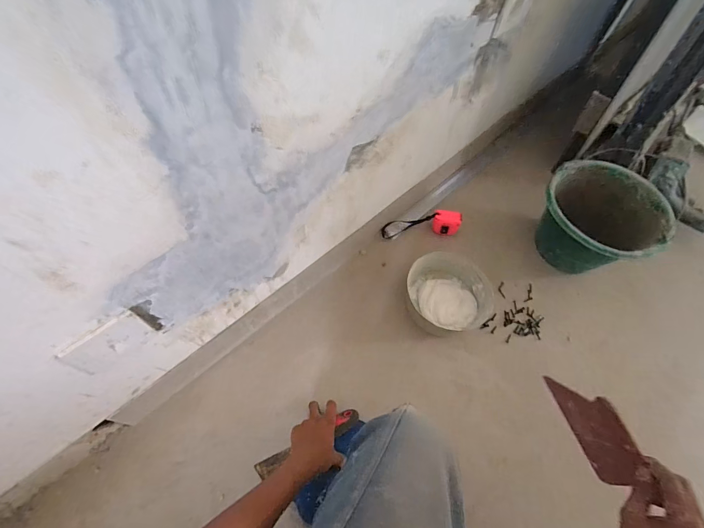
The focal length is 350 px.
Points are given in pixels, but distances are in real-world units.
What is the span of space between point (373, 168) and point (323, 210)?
0.406ft

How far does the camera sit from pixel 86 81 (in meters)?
0.254

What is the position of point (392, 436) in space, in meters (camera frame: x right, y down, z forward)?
(0.052, 0.220, 0.445)

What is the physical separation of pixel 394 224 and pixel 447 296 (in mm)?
238

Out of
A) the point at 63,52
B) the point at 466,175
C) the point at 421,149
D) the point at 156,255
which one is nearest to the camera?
the point at 63,52

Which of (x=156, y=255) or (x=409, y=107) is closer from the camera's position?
(x=156, y=255)

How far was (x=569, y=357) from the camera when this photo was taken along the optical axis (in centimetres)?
78.2

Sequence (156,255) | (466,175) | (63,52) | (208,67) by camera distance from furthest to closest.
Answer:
(466,175), (156,255), (208,67), (63,52)

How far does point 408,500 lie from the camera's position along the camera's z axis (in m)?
0.391

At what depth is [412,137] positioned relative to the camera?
0.674 m

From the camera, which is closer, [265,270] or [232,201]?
[232,201]

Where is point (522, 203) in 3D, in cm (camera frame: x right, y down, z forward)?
(47.6, -17.1, 97.7)

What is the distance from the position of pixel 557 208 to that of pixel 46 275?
87.2cm

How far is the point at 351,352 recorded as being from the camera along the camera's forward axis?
760 millimetres

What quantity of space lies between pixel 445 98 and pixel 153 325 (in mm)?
642

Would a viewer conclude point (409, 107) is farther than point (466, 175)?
No

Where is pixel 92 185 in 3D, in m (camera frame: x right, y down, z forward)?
(-0.228, -0.069, 0.307)

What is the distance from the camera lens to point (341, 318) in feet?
2.590

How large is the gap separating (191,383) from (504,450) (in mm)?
635

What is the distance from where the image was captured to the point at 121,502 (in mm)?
594

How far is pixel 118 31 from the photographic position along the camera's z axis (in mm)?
247

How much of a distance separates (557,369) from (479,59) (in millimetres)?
665

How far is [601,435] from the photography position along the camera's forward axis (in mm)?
482
